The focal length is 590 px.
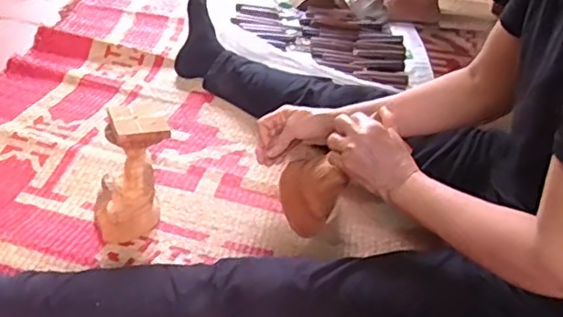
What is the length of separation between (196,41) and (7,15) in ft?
1.671

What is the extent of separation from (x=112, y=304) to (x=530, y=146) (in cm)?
49.4

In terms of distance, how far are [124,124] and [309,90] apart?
0.362 metres

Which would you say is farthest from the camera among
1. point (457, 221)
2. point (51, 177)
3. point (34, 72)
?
point (34, 72)

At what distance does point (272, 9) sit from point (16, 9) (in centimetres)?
61.8

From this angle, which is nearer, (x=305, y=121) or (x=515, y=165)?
(x=515, y=165)

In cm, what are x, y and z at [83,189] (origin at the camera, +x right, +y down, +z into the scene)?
(-30.8, 4.6, 92.2)

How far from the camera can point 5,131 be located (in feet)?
3.341

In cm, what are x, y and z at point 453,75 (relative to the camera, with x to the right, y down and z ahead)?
(24.3, -11.8, 83.4)

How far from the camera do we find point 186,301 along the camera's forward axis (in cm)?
65.7

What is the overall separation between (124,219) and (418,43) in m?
0.838

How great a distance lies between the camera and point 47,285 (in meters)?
0.683

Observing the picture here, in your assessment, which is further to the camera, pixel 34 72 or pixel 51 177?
pixel 34 72

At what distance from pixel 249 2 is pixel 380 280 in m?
1.001

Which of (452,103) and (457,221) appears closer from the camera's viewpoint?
(457,221)

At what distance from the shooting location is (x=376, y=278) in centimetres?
67.7

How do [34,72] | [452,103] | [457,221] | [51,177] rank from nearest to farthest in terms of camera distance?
[457,221]
[452,103]
[51,177]
[34,72]

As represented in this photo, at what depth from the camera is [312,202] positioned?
833 mm

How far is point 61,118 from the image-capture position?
106.1 cm

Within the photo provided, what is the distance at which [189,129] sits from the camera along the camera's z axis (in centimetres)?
107.8

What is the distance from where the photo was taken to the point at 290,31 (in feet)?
4.499

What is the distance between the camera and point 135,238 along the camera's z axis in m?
0.834

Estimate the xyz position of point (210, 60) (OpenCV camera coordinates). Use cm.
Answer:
(-14.2, -19.6, 116.6)
